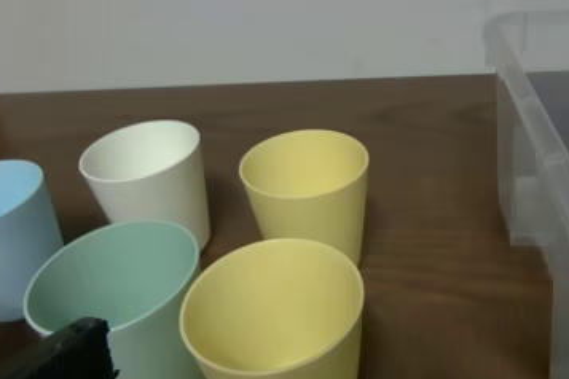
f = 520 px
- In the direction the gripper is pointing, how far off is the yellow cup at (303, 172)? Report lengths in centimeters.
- About 23.8 centimeters.
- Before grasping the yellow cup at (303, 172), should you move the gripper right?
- No.
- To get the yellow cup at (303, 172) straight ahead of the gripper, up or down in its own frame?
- Down.
